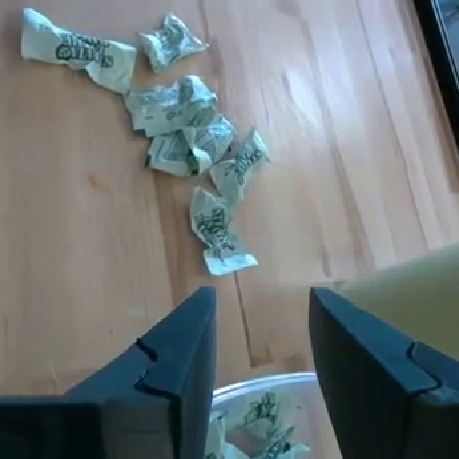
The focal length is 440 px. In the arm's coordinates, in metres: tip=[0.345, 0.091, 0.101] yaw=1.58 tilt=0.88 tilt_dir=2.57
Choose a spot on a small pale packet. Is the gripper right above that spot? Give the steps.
Small pale packet: pixel (52, 45)
Where the gripper would land: (115, 347)
Error right in the picture ≈ -0.050 m
Error up in the picture ≈ 0.143 m
Picture right, in the arm's axes = (cos(yaw), sin(yaw)) = (cos(1.58), sin(1.58)) = (-0.009, 1.000)
Picture up, in the arm's axes = (-sin(yaw), cos(yaw)) = (-1.000, -0.009)
Move = error right × picture right + error up × picture up = -0.050 × (-0.009, 1.000) + 0.143 × (-1.000, -0.009) = (-0.143, -0.051) m
New position = tip + move = (0.345, 0.091) + (-0.143, -0.051) = (0.202, 0.040) m
Distance to move = √((-0.143)² + (-0.051)²) = 0.152 m
Lined up (within 0.02 m)? 0.152 ≥ 0.02, so no
